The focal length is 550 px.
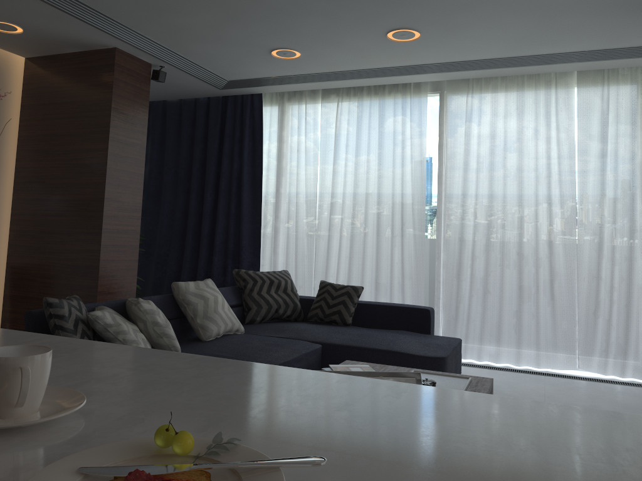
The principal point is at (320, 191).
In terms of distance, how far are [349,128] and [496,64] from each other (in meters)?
1.57

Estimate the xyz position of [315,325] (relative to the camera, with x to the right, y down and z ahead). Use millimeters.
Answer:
(-48, 1076, 4433)

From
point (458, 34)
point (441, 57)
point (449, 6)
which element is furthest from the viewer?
point (441, 57)

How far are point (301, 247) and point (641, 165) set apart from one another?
3143 mm

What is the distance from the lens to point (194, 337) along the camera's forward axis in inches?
151

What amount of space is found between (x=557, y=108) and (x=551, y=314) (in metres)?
1.77

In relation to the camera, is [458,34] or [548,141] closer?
[458,34]

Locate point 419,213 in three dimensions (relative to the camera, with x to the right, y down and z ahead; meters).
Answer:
(0.93, 0.22, 5.25)

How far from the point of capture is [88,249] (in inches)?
177

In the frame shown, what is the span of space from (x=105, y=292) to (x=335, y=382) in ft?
13.0

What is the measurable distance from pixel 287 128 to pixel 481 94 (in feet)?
6.60

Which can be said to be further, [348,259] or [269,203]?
[269,203]

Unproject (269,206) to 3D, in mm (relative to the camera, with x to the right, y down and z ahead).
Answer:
(-546, 168, 5851)

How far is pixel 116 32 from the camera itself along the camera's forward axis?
4.27 m

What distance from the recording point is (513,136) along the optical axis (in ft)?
16.4

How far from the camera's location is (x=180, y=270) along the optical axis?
6132 millimetres

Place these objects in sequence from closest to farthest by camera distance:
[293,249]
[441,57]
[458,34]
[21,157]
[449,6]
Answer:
1. [449,6]
2. [458,34]
3. [441,57]
4. [21,157]
5. [293,249]

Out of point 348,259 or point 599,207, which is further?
point 348,259

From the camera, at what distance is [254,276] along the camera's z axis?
4.68m

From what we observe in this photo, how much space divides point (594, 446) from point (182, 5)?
3633mm

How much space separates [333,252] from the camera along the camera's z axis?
218 inches

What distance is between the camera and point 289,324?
14.4 feet

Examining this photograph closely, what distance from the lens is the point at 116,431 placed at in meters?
0.70
